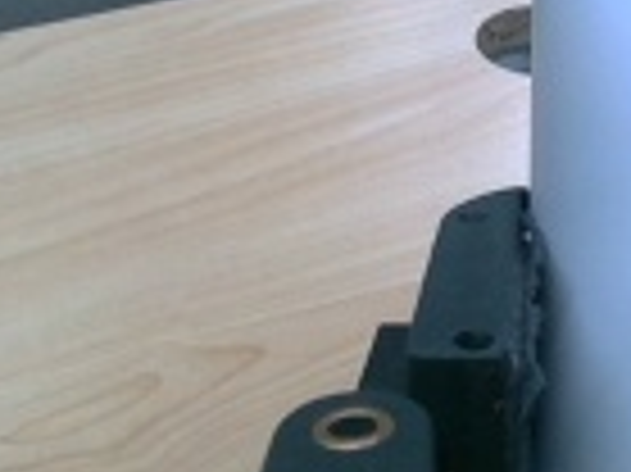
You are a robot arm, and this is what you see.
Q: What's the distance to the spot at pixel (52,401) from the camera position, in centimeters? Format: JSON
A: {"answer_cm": 25.4}
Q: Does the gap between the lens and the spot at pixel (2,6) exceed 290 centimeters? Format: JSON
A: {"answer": false}
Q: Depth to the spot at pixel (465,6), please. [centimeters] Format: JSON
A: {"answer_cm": 37.6}
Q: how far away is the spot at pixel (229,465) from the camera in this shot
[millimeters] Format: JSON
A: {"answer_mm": 232}
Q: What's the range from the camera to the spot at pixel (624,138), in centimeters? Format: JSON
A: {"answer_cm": 8.8}
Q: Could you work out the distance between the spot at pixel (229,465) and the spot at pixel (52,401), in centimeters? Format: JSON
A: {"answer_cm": 4.9}
